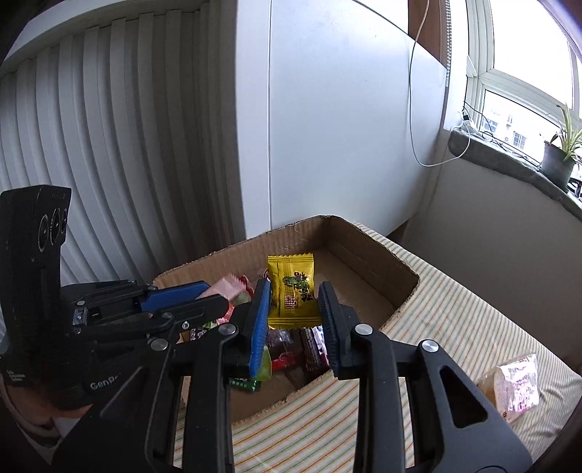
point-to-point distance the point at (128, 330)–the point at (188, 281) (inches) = 5.9
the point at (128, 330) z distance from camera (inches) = 3.3
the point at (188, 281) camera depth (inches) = 9.0
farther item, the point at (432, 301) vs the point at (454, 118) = point at (454, 118)
